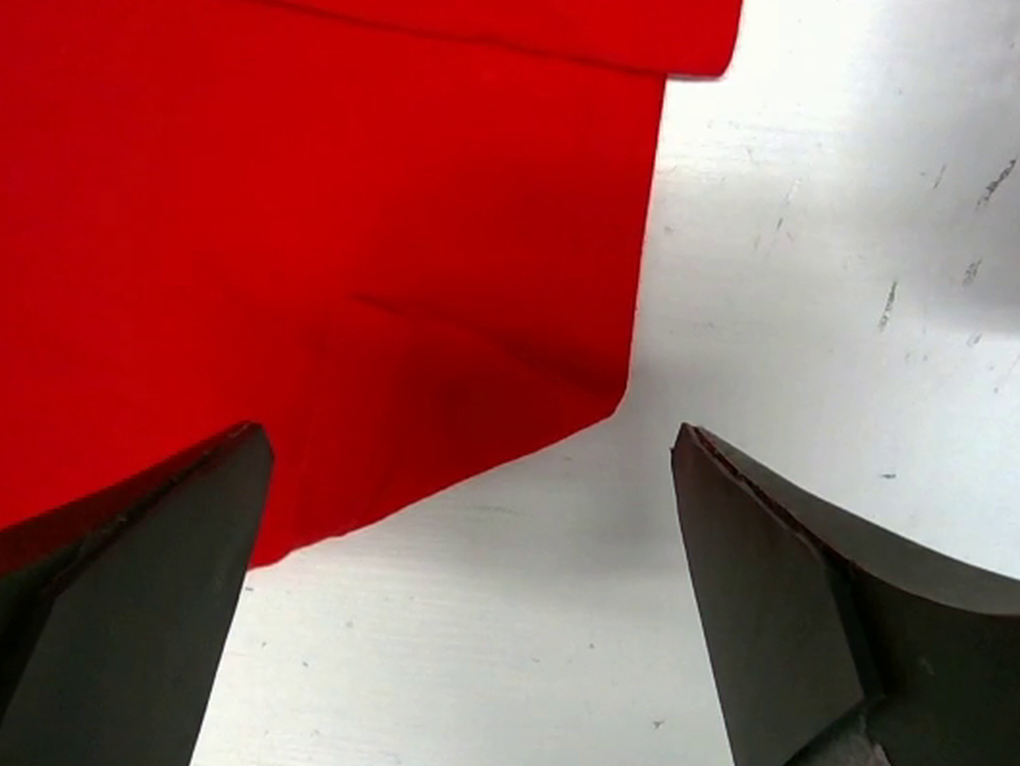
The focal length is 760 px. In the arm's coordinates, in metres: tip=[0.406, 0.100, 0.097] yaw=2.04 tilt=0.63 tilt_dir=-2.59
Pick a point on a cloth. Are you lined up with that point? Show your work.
Cloth: pixel (290, 159)
Spot straight below the gripper: (498, 344)
Offset right in the image: about -0.060 m
Offset up in the image: about 0.054 m
Image right, in the arm's axes = (cos(yaw), sin(yaw)) = (cos(2.04), sin(2.04)) = (-0.452, 0.892)
Image up, in the arm's axes = (-sin(yaw), cos(yaw)) = (-0.892, -0.452)
Move = offset right * image right + offset up * image up = -0.060 * (-0.452, 0.892) + 0.054 * (-0.892, -0.452) = (-0.021, -0.078) m
Goal = tip + move = (0.406, 0.100) + (-0.021, -0.078) = (0.385, 0.022) m
Length of the move = sqrt((-0.021)^2 + (-0.078)^2) = 0.081 m
Lined up (within 0.02 m)? 0.081 >= 0.02, so no
